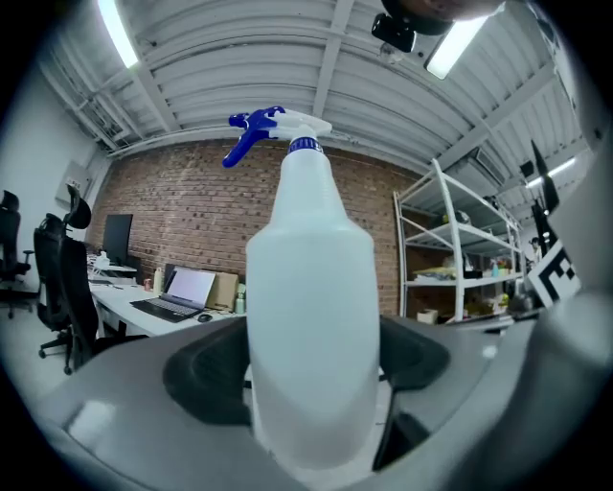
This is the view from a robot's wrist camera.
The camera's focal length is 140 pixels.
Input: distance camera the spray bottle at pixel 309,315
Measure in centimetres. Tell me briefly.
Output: Somewhere near 5 cm.
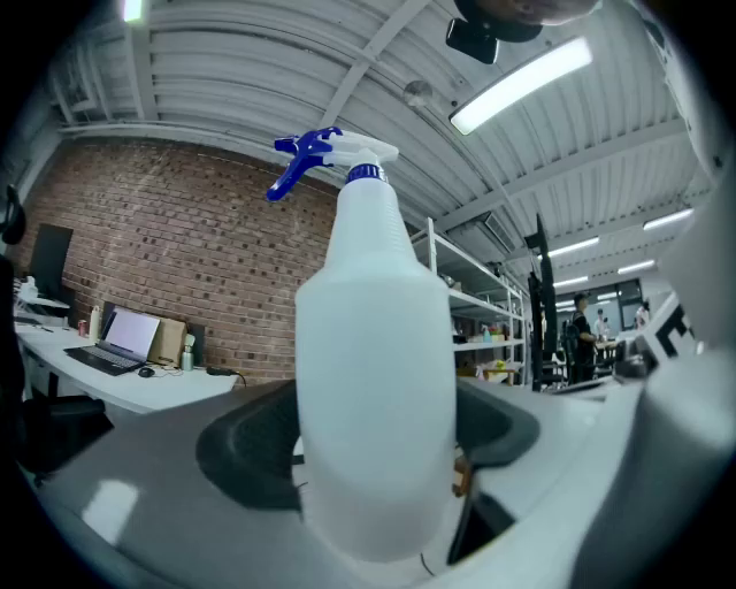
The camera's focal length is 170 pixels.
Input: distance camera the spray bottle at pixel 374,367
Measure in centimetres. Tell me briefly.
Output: Somewhere near 5 cm.
